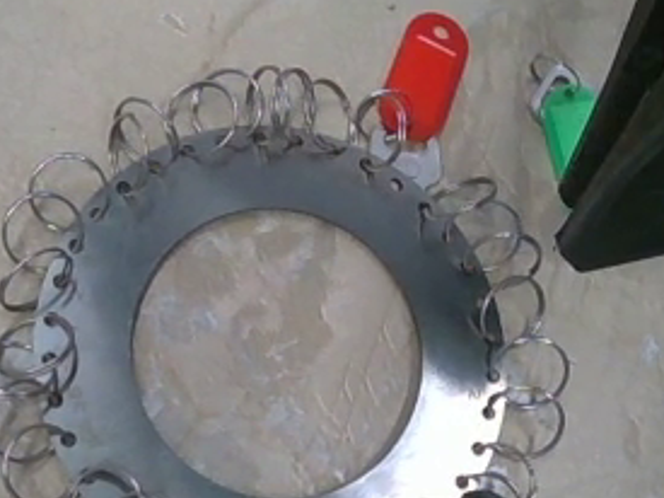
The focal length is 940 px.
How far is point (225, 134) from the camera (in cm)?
28.7
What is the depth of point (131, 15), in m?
0.293
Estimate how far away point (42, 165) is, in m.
0.277
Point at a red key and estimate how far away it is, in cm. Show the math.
Pixel: (435, 47)
Opposite edges: (392, 67), (457, 88)
Apparent size = √((457 - 392)² + (88 - 67)²) = 68 px
True size ≈ 2.2 cm
Depth = focal length · true size / apparent size = 940 · 2.2 / 68 = 30.4 cm
